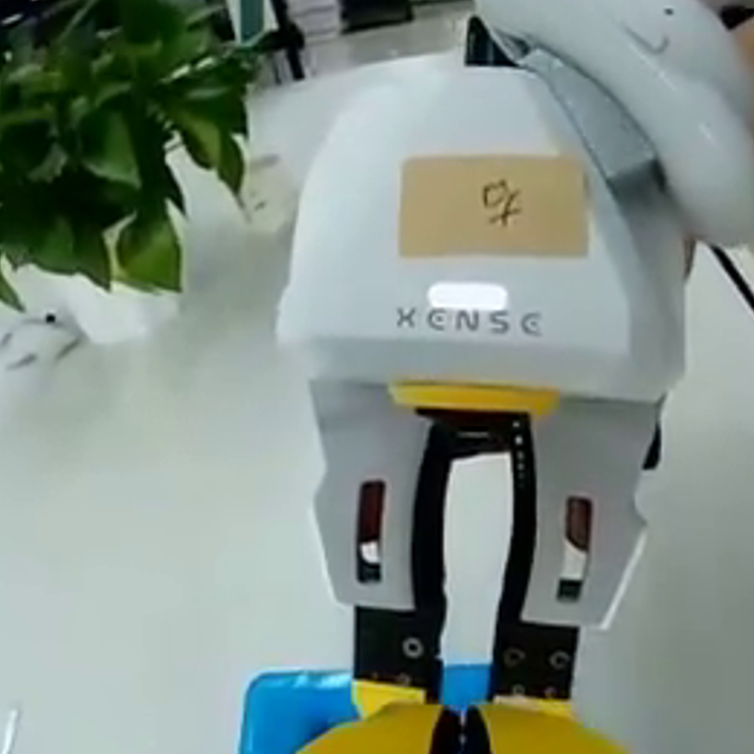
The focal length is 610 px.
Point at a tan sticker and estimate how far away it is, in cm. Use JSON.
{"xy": [465, 207], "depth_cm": 7.8}
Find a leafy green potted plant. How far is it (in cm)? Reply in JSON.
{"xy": [53, 195], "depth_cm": 39.2}
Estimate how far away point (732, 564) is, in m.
0.305
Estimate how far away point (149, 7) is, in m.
0.402
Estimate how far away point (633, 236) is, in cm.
8.7
